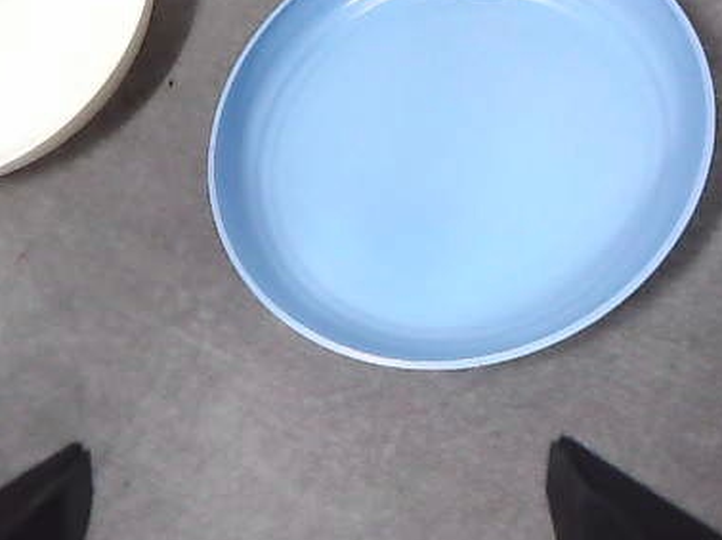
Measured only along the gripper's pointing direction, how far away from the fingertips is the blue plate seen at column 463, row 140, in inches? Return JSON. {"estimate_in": 9.8}
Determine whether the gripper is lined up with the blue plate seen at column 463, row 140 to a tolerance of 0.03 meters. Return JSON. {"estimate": false}
